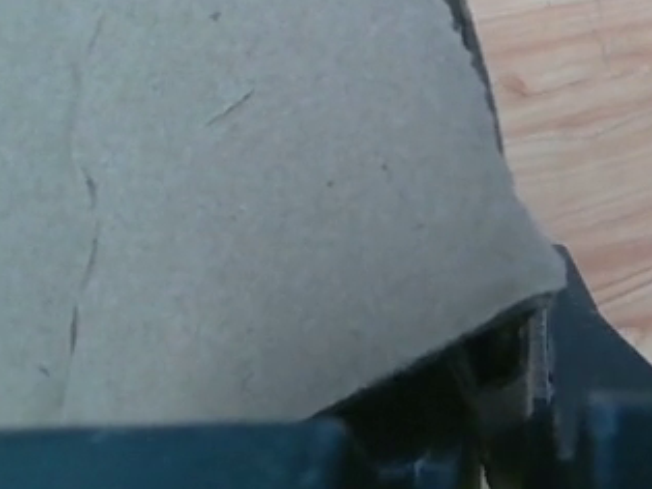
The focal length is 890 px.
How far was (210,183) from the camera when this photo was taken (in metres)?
0.100

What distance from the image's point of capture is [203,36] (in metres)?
0.103

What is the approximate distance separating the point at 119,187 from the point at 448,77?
38mm

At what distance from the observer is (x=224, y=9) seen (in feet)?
0.336

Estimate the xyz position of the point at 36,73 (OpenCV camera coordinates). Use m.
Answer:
(-0.033, -0.020, 0.110)

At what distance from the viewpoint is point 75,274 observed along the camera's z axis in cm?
10.2

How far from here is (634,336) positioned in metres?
0.236

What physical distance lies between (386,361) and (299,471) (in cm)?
5.4

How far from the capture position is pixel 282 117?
3.85 inches

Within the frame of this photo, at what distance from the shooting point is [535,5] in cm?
26.4

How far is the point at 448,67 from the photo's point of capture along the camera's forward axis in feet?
0.310

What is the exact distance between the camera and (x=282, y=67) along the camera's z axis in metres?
0.099

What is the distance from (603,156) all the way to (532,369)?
0.572ft

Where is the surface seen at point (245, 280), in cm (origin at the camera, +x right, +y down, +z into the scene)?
(-0.8, 0.4, 9.6)

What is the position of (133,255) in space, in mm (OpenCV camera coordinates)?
(-20, 1, 100)
